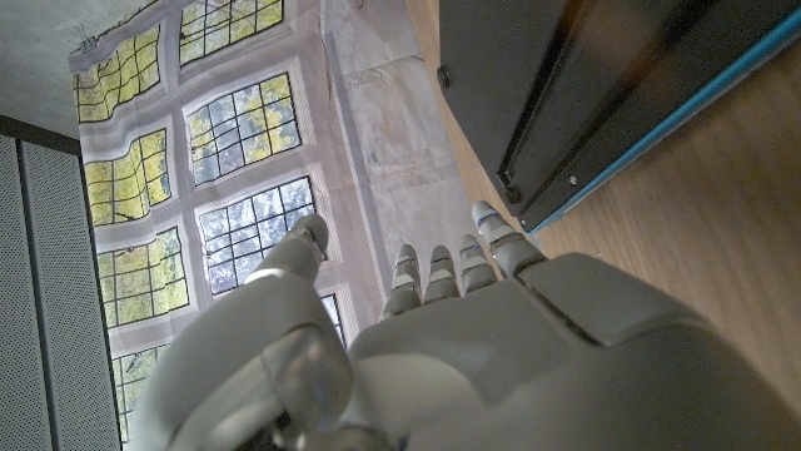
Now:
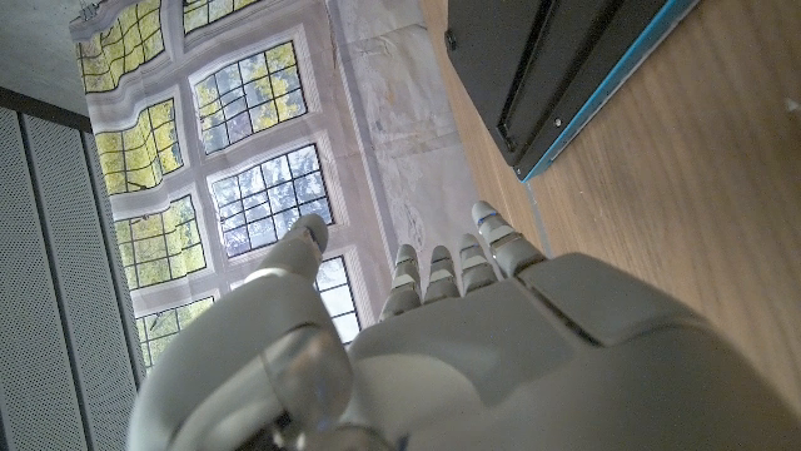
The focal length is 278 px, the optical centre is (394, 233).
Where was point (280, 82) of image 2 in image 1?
[274, 113]
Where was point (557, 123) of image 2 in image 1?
[571, 181]
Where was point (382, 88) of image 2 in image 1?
[377, 119]
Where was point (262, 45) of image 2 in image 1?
[257, 77]
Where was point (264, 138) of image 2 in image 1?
[256, 170]
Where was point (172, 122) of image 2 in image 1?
[162, 152]
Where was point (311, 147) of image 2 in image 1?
[304, 179]
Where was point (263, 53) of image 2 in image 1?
[258, 84]
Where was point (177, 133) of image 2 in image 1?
[167, 163]
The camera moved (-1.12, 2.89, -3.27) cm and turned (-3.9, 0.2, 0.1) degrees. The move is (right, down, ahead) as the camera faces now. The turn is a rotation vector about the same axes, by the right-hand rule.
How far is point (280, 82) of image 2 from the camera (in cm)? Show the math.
In image 1: (274, 113)
Lens distortion: small, but non-square pixels can throw off triangulation
Estimated depth ≈ 62.0 cm
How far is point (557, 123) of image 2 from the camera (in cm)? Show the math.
In image 1: (571, 181)
Lens distortion: small, but non-square pixels can throw off triangulation
Estimated depth ≈ 17.8 cm
